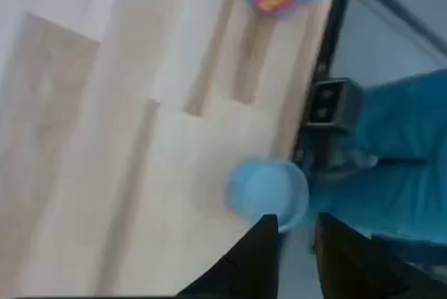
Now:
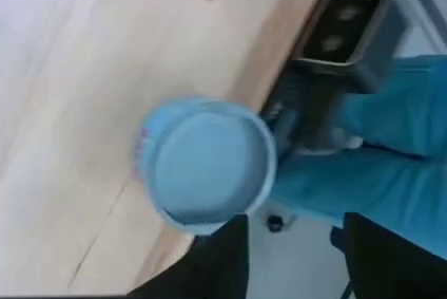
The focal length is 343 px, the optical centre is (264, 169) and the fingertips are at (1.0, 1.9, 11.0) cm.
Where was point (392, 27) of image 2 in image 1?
[354, 97]
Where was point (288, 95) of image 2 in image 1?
[305, 144]
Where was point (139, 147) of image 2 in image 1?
[230, 191]
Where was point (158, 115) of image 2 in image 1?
[238, 172]
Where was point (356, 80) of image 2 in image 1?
[340, 129]
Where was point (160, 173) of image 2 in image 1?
[244, 204]
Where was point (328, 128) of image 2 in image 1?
[332, 159]
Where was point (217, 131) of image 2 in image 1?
[271, 175]
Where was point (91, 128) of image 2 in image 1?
[204, 186]
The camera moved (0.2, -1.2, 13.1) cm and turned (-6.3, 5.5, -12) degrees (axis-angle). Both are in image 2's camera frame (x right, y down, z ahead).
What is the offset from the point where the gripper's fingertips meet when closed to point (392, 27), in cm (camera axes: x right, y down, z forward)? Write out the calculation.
Same point in image 1: (354, 97)
Lens distortion: small
With the camera's turn undone = (354, 97) rotated by (6.3, -5.5, 12) degrees = (339, 76)
Disparity in x = 339 - 392 = -53 px
Pixels from centre = 339 - 264 = 75 px
Depth = (focal length · move right - pixels from centre · move ahead) / disparity = (343 · 0.2 - 75 · 13.1) / (-53) = (68.6 - 982.5) / (-53) = -913.9 / (-53) = 17.2 cm
Right of the camera = (x - centre x) · depth / focal length = (392 - 264) · 17.2 / 343 = 6.4 cm
Down from the camera = (y - centre y) · depth / focal length = (27 - 169) · 17.2 / 343 = -7.1 cm
From the fingertips = (right, down, depth) - fingertips = (6.4, -7.1, 17.2) - (1.0, 1.9, 11.0) = (5.4, -9.0, 6.2) cm
Between the fingers? no
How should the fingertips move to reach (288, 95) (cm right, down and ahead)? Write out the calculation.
Same point in image 1: (305, 144)
Lens distortion: small
With the camera's turn undone = (305, 144) rotated by (6.3, -5.5, 12) degrees = (281, 112)
Disparity in y = 112 - 95 = 17 px
Pixels from centre = 112 - 169 = -57 px
Depth = (focal length · move down - pixels from centre · move ahead) / disparity = (343 · (-1.2) - (-57) · 13.1) / 17 = (-411.6 - (-746.7)) / 17 = 335.1 / 17 = 19.7 cm
Right of the camera = (x - centre x) · depth / focal length = (288 - 264) · 19.7 / 343 = 1.4 cm
Down from the camera = (y - centre y) · depth / focal length = (95 - 169) · 19.7 / 343 = -4.3 cm
From the fingertips = (right, down, depth) - fingertips = (1.4, -4.3, 19.7) - (1.0, 1.9, 11.0) = (0.4, -6.2, 8.7) cm
Between the fingers? no
